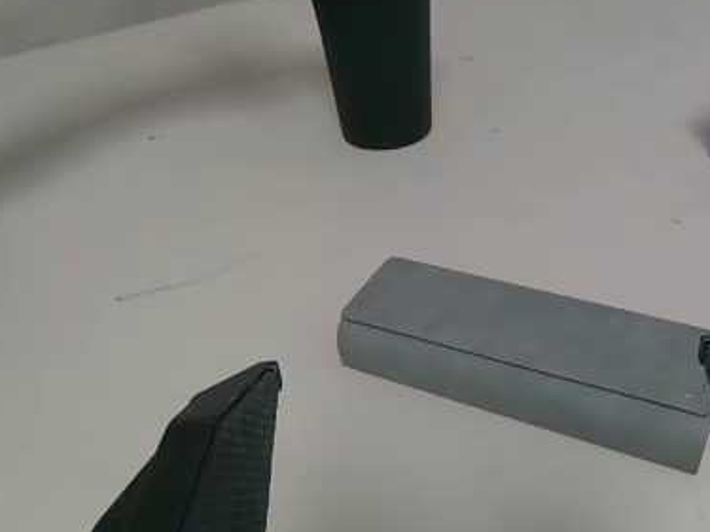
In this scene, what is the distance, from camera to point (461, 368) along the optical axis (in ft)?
0.97

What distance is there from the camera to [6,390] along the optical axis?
1.161ft

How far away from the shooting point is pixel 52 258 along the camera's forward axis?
442mm

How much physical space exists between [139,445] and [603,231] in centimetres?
25.3

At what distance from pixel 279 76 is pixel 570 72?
0.23m

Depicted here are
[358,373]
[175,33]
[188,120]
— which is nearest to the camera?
[358,373]

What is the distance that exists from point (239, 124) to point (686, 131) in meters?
0.31

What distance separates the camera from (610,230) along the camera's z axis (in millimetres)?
392

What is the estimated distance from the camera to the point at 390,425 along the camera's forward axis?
0.30m

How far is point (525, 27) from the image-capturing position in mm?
648

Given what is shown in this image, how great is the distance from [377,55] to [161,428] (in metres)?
0.26

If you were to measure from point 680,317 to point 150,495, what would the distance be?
29.3 centimetres

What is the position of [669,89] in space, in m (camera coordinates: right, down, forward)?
(0.223, -0.125, 0.519)

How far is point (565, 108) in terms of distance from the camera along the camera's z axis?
51.6 cm

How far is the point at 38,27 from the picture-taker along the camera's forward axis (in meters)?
1.17

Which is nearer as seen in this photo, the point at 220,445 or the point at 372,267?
the point at 220,445

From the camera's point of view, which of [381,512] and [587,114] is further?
[587,114]

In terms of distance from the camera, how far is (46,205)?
0.49 metres

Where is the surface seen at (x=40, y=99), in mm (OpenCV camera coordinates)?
(-252, -133, 643)

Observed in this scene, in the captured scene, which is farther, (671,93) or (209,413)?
(671,93)

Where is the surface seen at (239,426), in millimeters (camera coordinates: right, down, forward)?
(-17, 24, 110)

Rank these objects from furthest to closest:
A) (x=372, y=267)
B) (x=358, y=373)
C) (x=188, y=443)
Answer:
(x=372, y=267) > (x=358, y=373) > (x=188, y=443)

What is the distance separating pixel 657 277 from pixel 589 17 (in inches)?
14.70
